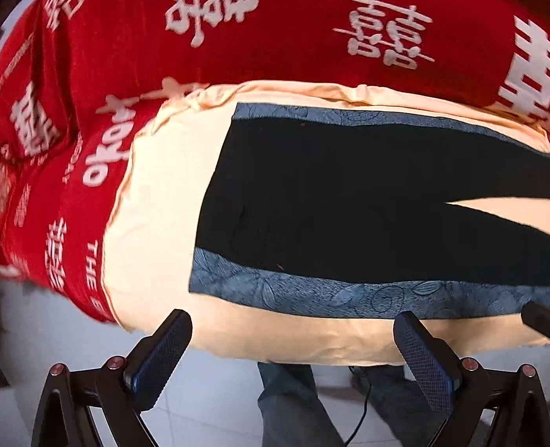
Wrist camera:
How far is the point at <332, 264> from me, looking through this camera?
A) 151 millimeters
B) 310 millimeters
B
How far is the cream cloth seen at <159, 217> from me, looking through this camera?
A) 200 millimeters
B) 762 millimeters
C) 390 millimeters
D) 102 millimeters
C
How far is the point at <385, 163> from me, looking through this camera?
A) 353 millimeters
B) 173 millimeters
A
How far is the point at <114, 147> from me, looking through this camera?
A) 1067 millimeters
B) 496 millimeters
B
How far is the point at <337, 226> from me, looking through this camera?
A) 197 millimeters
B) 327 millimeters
B
